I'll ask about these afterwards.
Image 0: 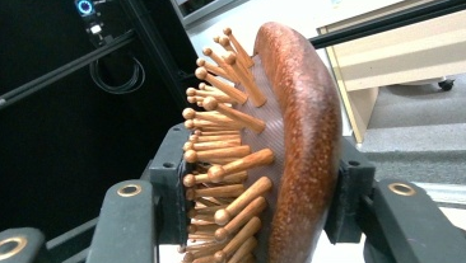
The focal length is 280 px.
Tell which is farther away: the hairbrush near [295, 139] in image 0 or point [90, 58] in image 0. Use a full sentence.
For the hairbrush near [295, 139] in image 0 versus point [90, 58] in image 0, the deeper object is point [90, 58] in image 0.
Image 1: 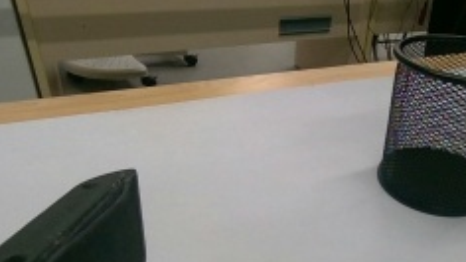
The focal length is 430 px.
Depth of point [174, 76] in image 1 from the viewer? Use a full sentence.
Relative to the camera, point [174, 76] in image 1 sits at a depth of 2104 mm.
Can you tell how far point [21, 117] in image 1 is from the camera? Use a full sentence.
From the lens, point [21, 117] in image 1 is about 444 mm away.
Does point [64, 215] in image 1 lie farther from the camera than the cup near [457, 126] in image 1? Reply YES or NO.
NO
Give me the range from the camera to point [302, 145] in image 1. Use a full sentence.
As far as I can tell, point [302, 145] in image 1 is 354 mm from the camera.
